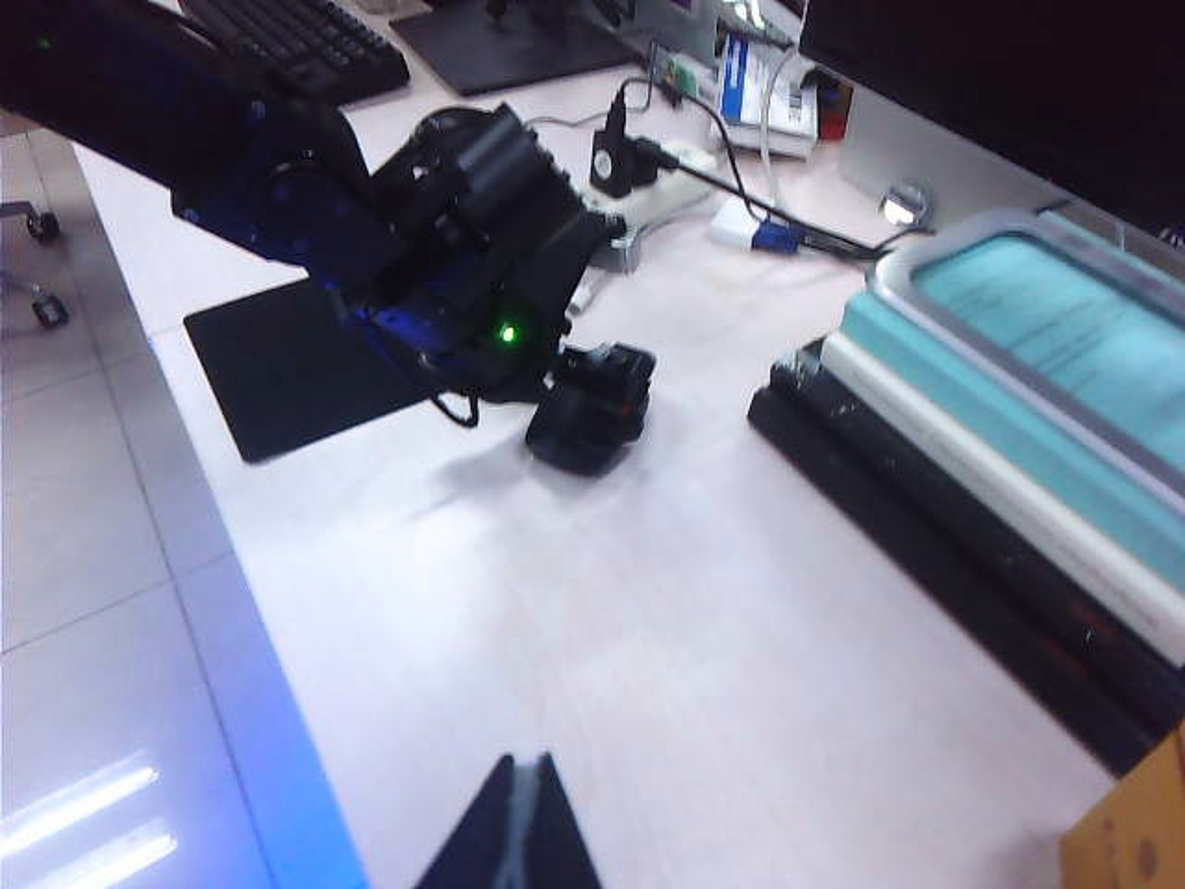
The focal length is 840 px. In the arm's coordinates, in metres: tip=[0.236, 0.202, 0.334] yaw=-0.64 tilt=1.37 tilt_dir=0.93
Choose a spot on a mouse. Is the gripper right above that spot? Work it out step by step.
Mouse: at (569, 441)
Spot straight below the gripper: below the image
Gap right in the image: about -0.016 m
Gap up in the image: about 0.323 m
Image right, in the arm's axes = (cos(yaw), sin(yaw)) = (cos(-0.64), sin(-0.64)) = (0.802, -0.597)
Image up, in the arm's axes = (-sin(yaw), cos(yaw)) = (0.597, 0.802)
Move = gap right * image right + gap up * image up = -0.016 * (0.802, -0.597) + 0.323 * (0.597, 0.802) = (0.180, 0.269) m
Goal = tip + move = (0.236, 0.202) + (0.180, 0.269) = (0.416, 0.471) m
Length of the move = sqrt(0.180^2 + 0.269^2) = 0.324 m
Lined up (within 0.02 m)? 0.324 >= 0.02, so no
